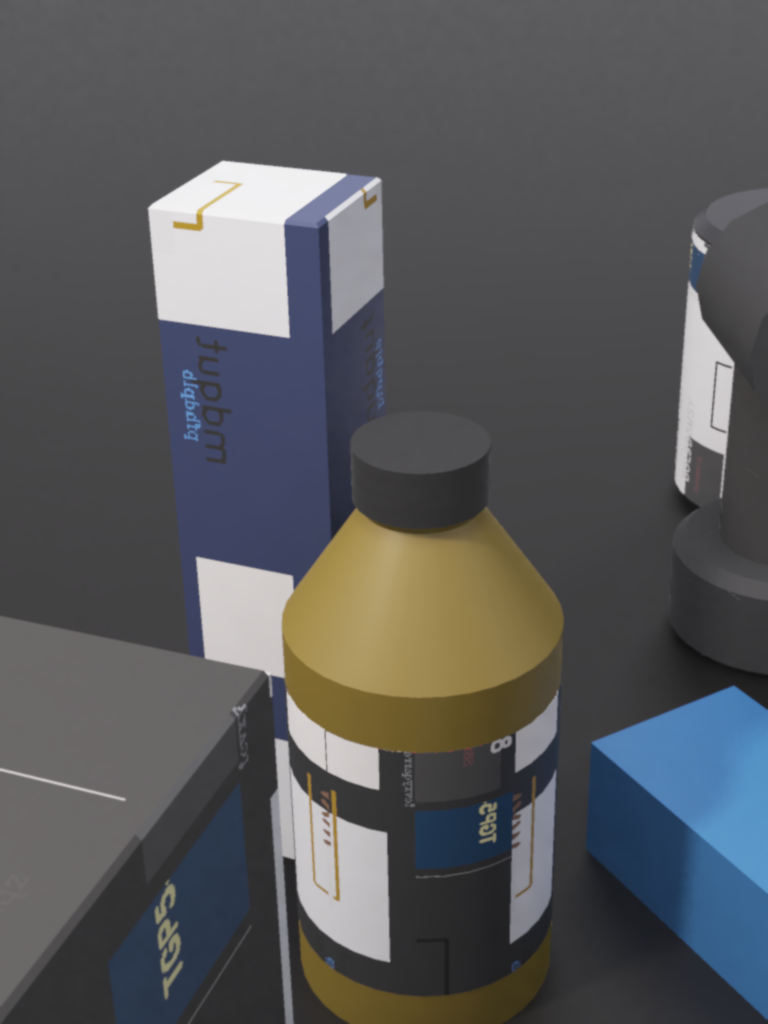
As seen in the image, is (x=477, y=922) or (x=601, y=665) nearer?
(x=477, y=922)

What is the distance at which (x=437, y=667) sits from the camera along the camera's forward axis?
341mm

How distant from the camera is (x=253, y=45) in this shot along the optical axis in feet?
4.260

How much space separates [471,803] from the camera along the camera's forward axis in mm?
356

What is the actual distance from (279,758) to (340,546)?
9.7cm

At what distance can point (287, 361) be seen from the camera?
0.372 m

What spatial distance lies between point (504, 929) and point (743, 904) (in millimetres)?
59

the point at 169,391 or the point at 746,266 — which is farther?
the point at 746,266

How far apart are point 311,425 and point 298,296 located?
0.032 metres

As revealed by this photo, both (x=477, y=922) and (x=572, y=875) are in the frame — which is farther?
(x=572, y=875)

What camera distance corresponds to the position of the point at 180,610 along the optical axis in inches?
22.09

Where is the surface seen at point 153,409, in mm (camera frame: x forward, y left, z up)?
(704, 100, 44)

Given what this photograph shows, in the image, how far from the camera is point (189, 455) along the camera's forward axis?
39.6 cm

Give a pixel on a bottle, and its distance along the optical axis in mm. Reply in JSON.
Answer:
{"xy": [423, 740], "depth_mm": 346}

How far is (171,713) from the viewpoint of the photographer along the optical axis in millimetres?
219

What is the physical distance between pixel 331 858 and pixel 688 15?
1.139 meters

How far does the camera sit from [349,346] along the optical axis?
1.252 ft

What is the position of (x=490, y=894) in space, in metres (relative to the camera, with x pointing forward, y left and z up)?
(0.371, -0.024, -0.087)
